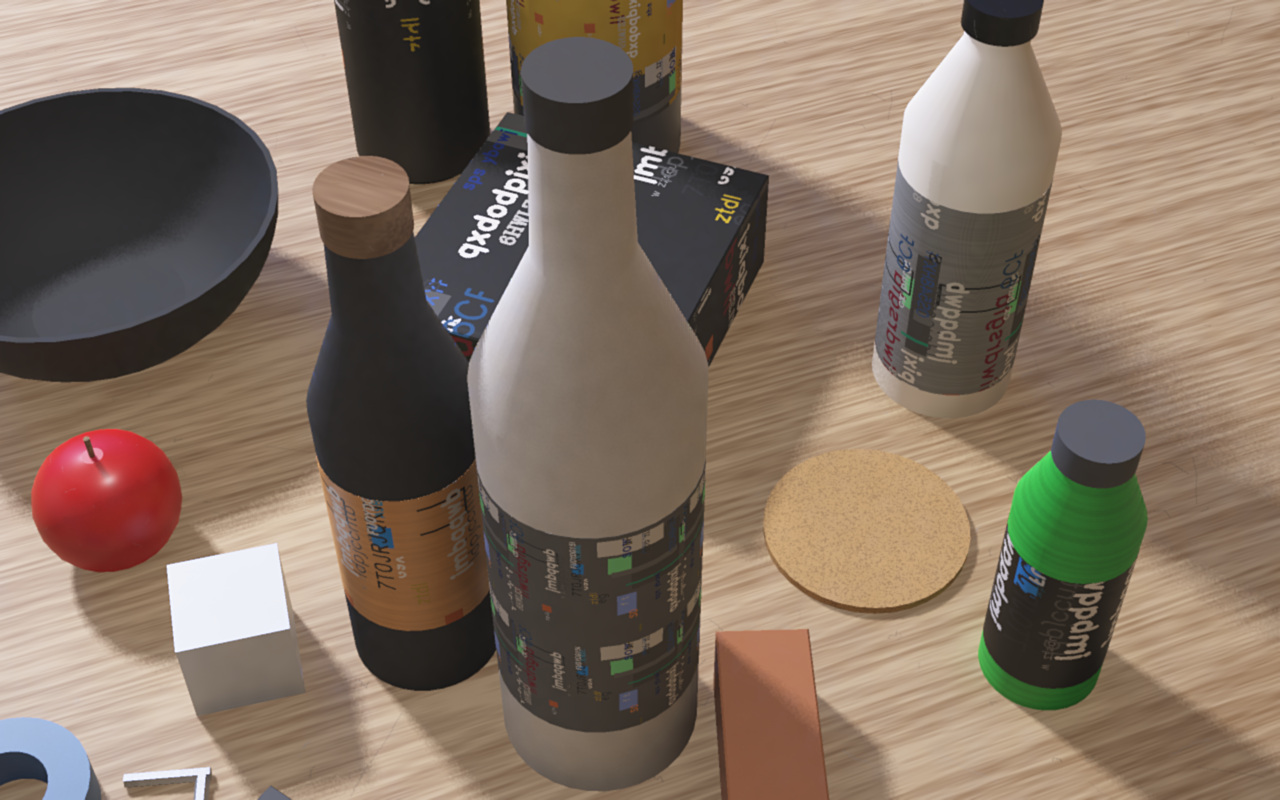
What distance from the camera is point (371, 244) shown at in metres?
0.54

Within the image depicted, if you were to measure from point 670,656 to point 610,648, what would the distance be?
3.0 centimetres

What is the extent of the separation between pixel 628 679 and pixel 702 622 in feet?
0.35

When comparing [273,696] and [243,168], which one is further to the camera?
[243,168]

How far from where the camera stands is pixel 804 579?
0.72 meters

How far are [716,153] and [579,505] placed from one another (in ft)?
1.39

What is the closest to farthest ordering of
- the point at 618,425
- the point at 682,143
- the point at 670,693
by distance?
the point at 618,425 < the point at 670,693 < the point at 682,143

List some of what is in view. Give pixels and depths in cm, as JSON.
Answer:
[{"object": "block", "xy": [235, 629], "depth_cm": 65.7}, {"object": "bottle", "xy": [967, 217], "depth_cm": 70.5}]

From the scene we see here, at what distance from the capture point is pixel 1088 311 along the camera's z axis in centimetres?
83.8

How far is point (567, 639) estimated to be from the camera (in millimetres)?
589

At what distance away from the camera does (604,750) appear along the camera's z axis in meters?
0.64

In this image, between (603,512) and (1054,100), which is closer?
(603,512)

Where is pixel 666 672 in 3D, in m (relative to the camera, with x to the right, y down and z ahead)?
(0.009, 0.097, 0.618)

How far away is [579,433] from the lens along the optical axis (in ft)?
1.70

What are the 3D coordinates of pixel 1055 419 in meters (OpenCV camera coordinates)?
(0.188, 0.009, 0.789)

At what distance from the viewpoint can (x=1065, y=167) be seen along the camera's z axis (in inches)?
36.01

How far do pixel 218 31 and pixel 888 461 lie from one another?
48.8cm

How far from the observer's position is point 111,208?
0.87 metres
